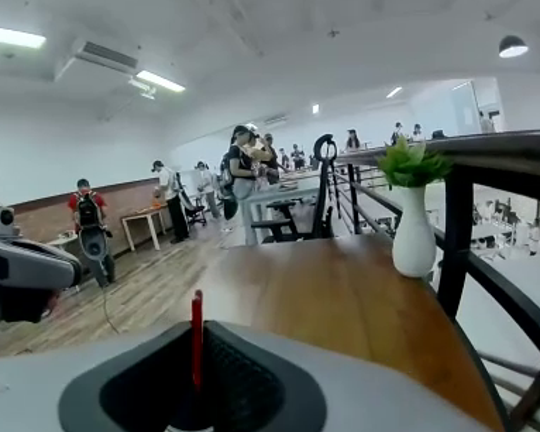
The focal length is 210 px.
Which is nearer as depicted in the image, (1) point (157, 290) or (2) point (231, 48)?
(1) point (157, 290)

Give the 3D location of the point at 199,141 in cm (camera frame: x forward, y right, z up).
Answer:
(472.5, -160.4, 179.2)

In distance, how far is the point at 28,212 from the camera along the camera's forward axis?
1.73 meters

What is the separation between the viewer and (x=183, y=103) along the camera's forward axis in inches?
169.23

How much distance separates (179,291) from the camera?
2.03 m

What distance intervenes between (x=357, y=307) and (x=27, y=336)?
2.84 meters

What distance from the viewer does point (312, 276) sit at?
1.938 ft

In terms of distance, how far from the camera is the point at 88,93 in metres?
2.50

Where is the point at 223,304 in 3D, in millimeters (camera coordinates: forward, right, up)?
(497, -107, -220)

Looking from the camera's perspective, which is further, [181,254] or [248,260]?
[181,254]

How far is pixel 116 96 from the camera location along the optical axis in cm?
299.9

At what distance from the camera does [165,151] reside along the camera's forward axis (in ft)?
15.36

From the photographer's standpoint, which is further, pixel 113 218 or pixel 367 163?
pixel 113 218

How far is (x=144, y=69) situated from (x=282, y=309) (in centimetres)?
330.7

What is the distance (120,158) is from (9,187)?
2185 mm

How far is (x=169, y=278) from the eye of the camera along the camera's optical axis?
7.664ft

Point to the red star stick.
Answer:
[195, 339]

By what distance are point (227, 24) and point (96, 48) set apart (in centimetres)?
191.9
